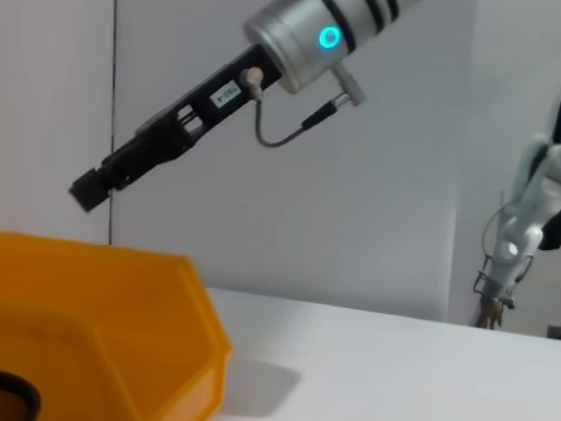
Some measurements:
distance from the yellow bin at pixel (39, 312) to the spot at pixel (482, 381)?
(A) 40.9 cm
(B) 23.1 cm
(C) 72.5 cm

A

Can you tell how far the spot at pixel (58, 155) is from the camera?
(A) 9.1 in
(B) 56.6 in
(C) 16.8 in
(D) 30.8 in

D

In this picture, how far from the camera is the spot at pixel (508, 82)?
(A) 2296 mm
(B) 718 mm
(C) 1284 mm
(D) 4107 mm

A

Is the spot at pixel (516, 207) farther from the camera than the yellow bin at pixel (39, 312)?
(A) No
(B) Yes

B

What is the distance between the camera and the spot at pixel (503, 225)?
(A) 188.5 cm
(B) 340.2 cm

A

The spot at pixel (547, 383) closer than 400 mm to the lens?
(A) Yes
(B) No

B

